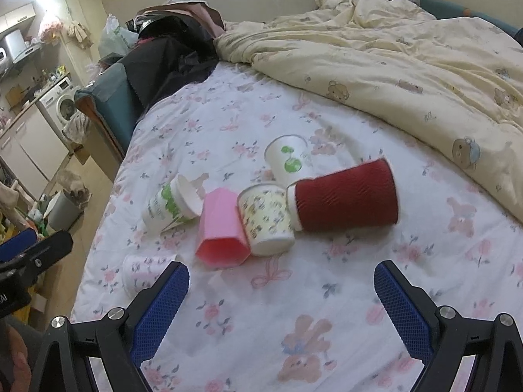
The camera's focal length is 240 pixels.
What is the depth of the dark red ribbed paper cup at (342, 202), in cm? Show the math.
True span ~ 12.5 cm
Opposite edges: (291, 216), (396, 188)
Span in pixels = sqrt((396 - 291)**2 + (216 - 188)**2) = 109 px
Depth = focal length * true span / span in pixels = 240 * 12.5 / 109 = 27.5 cm
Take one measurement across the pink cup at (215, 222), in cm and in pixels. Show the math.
True span ~ 10.5 cm
Opposite edges: (209, 192), (226, 268)
Span in pixels = sqrt((226 - 209)**2 + (268 - 192)**2) = 78 px
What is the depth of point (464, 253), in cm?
22.9
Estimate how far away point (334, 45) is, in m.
0.61
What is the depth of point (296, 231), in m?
0.29
